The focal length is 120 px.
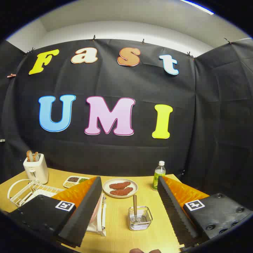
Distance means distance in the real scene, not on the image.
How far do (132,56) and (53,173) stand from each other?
1221 millimetres

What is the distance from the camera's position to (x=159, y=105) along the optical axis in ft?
2.80

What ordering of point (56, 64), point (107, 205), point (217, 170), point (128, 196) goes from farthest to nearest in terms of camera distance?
point (56, 64) > point (217, 170) > point (128, 196) > point (107, 205)

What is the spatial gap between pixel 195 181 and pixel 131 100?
939 millimetres

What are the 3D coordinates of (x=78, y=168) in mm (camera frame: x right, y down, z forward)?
(-356, 346, 735)

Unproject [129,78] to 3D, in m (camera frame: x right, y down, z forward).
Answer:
(0.017, -0.427, 0.814)

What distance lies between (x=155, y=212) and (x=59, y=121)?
0.84 meters

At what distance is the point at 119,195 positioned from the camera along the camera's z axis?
46.4 cm

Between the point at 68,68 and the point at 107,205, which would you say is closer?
the point at 107,205

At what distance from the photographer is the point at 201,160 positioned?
2.543ft

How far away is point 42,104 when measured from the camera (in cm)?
69.2

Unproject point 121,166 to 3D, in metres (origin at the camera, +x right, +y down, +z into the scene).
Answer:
(-0.039, 0.331, 0.782)

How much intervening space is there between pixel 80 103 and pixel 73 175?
569 mm

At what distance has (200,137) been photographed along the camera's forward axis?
2.749 feet

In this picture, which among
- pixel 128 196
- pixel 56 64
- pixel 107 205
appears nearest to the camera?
pixel 107 205

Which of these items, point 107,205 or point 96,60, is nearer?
point 107,205

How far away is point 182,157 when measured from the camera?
0.89 meters

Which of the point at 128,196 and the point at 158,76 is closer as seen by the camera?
the point at 128,196

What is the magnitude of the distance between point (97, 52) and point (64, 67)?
0.31 meters

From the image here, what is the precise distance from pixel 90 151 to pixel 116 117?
320 millimetres

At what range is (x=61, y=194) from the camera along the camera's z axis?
8.1cm

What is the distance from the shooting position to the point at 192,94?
917mm

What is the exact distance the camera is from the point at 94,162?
75.3 centimetres
